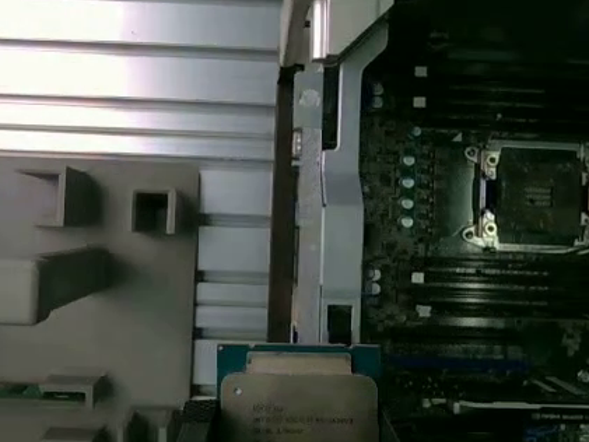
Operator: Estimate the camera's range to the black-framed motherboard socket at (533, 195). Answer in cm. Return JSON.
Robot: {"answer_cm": 38.5}
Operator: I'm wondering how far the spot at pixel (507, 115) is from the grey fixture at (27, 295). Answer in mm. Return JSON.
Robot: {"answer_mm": 317}
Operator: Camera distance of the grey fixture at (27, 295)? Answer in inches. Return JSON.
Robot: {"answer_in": 9.4}
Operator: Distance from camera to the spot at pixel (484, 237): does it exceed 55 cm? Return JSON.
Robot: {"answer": false}
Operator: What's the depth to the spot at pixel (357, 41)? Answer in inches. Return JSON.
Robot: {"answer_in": 9.3}
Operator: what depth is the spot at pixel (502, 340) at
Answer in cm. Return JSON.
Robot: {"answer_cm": 38.4}
